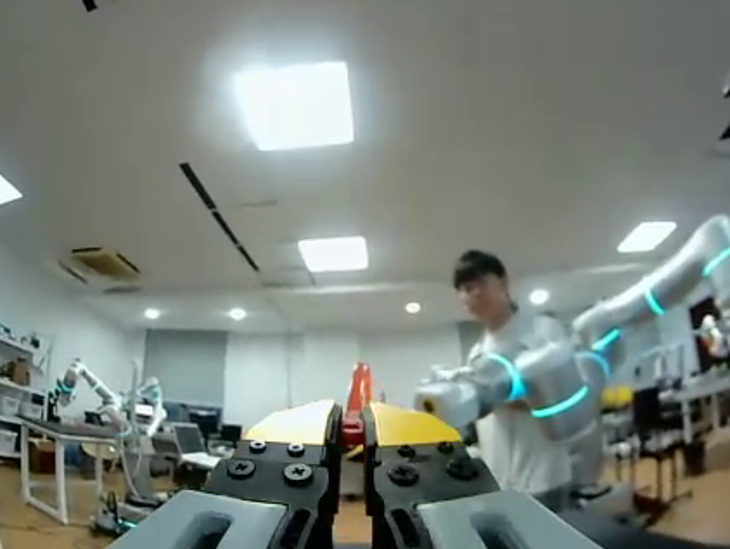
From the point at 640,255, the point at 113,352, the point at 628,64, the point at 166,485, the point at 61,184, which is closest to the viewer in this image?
the point at 628,64

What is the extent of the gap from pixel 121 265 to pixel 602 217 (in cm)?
525.5

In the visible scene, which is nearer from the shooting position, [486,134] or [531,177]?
[486,134]

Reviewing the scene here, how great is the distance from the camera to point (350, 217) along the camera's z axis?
2994 mm

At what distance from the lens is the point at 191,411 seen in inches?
209.33

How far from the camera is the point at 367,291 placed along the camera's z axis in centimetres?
429.2

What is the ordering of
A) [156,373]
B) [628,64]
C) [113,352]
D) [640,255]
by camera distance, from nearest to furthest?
[628,64], [640,255], [113,352], [156,373]

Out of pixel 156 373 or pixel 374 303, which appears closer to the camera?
pixel 374 303

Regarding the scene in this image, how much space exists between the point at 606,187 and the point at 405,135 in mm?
1979

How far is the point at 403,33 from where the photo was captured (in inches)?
57.66

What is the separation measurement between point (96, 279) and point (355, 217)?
11.604ft

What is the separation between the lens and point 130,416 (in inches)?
94.47

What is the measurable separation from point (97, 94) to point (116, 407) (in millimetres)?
2123

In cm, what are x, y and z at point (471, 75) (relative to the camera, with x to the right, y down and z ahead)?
(57.9, -105.5, 169.9)

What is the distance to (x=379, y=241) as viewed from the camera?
3390mm

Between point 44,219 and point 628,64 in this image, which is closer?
point 628,64

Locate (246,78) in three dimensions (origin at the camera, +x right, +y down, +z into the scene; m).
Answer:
(-0.605, -0.989, 1.609)

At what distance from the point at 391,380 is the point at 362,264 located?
2.336 metres

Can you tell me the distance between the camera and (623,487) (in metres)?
1.676

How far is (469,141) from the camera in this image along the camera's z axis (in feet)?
7.221

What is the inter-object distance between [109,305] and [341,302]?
3495 millimetres

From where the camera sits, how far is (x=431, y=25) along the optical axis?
4.645 feet

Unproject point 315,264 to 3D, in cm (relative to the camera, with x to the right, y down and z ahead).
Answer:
(-50.3, -10.3, 373.6)
